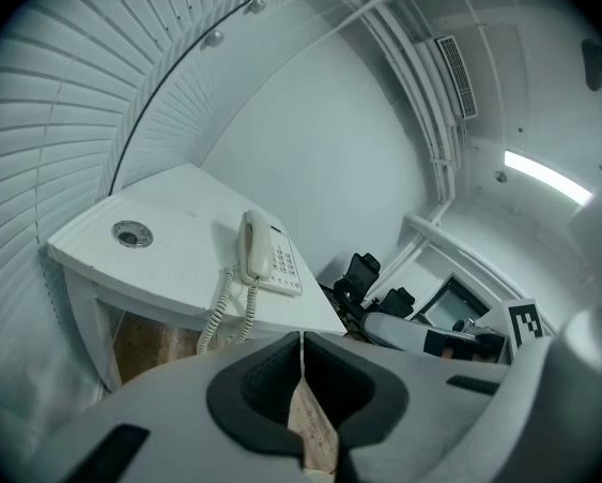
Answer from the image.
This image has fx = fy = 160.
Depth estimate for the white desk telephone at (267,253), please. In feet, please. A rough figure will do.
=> 1
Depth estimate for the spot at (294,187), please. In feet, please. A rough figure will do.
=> 5
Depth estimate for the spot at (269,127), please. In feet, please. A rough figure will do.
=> 4
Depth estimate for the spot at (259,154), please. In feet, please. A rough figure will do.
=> 4
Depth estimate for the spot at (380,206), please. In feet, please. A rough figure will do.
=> 7
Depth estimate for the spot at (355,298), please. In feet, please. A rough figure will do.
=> 7
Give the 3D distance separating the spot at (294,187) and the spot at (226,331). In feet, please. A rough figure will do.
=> 5
